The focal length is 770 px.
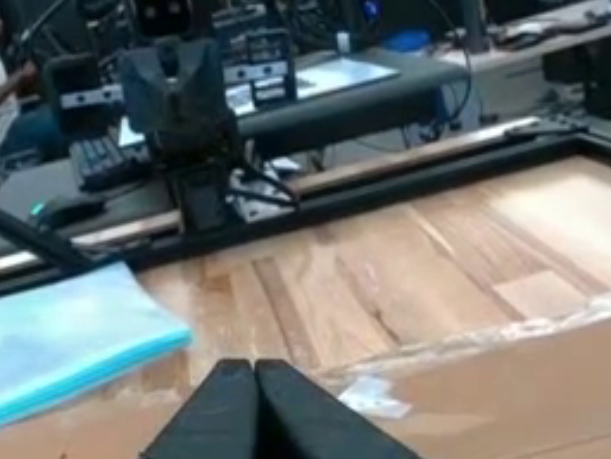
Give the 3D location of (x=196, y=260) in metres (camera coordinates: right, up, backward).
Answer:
(-0.107, -0.030, -0.743)

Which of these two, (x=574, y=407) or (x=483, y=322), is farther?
(x=483, y=322)

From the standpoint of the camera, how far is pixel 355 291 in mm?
598

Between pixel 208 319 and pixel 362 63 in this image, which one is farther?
pixel 362 63

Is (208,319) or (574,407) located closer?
(574,407)

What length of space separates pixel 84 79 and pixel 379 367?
0.32 meters

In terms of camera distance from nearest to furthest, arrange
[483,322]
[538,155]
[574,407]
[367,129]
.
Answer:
[574,407] → [483,322] → [538,155] → [367,129]

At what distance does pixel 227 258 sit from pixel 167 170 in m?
0.10

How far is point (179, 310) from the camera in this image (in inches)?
24.96

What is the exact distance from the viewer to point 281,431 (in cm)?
8.6

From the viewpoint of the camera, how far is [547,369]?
1.446 ft

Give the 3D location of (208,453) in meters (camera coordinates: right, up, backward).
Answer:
(-0.010, -0.022, -0.075)

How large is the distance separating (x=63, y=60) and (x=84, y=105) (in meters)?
0.04

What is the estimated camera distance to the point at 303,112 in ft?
3.75

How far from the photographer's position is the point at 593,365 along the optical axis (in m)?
0.44

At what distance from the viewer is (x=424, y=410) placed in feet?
1.38

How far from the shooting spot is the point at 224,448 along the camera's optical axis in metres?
0.08

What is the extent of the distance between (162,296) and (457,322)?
268 millimetres

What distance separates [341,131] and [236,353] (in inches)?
26.51

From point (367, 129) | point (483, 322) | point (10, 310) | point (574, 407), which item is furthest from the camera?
point (367, 129)

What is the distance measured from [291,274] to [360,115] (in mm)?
558

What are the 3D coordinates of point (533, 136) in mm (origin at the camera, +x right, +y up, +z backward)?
(234, 96, -867)

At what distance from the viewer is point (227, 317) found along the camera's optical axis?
23.58 inches
